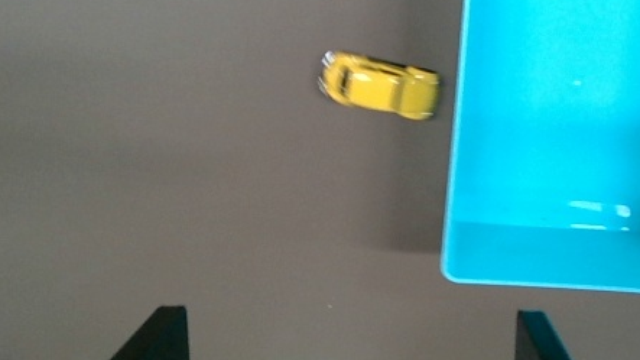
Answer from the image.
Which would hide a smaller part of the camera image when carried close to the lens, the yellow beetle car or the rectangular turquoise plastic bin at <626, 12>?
the yellow beetle car
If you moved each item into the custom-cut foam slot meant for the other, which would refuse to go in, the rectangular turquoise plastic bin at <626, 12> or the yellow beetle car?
the rectangular turquoise plastic bin
